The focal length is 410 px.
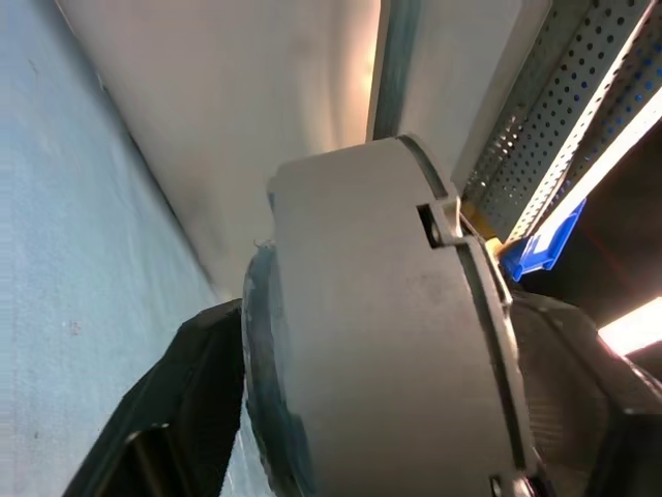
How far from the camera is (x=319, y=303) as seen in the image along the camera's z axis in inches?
2.69

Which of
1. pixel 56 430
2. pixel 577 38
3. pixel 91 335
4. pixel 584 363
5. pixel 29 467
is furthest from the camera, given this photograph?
pixel 577 38

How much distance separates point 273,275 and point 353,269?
0.014 metres

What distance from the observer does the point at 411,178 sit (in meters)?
0.079

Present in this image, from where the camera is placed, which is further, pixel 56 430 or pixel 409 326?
pixel 56 430

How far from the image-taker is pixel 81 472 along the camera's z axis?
60 mm

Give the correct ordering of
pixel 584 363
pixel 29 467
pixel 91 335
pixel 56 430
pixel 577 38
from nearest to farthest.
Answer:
pixel 584 363 < pixel 29 467 < pixel 56 430 < pixel 91 335 < pixel 577 38

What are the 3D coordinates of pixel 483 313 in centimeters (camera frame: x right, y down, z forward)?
(2.6, 0.9, 6.8)

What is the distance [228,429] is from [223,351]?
0.016 metres

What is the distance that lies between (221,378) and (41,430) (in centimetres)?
17.4

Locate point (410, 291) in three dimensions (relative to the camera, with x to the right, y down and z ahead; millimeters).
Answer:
(13, 6, 68)

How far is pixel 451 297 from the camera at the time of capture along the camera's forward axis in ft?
0.222

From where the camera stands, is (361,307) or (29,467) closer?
(361,307)

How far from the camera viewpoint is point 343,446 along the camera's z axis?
2.51 inches

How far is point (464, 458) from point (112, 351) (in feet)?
0.942

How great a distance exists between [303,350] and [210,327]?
25 mm

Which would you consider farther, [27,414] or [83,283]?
[83,283]

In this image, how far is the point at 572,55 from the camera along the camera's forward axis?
2.072 ft

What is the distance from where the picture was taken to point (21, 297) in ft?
0.682

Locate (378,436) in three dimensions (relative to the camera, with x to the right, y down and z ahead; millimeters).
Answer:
(8, 28, 64)

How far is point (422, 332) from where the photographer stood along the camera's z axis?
0.216 ft

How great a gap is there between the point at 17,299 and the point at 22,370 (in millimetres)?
36

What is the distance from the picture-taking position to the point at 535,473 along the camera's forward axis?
6.6 cm
